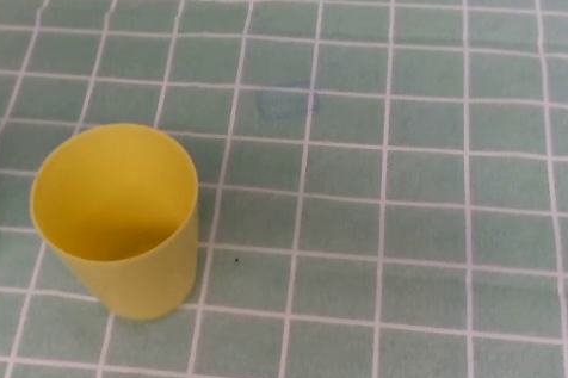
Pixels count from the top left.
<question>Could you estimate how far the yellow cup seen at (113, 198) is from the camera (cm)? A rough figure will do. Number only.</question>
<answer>39</answer>
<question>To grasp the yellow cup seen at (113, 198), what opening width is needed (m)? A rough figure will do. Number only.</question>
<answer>0.08</answer>
